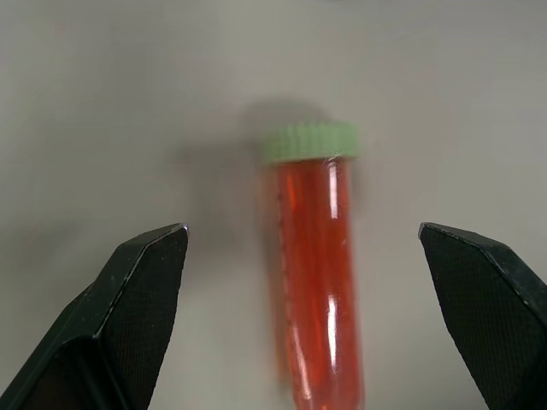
[request] Find the depth of the point at [117, 285].
[a] 6.3 centimetres [b] 3.2 centimetres
[reply] [a]
[request] Could you estimate how far the point at [345, 143] is from the camera?
[a] 36.8 centimetres [b] 25.4 centimetres [c] 12.1 centimetres [d] 17.5 centimetres
[reply] [c]
[request] Which is at a greater distance from the camera, the point at [143, 387] or the point at [315, 144]?
[a] the point at [143, 387] [b] the point at [315, 144]
[reply] [b]
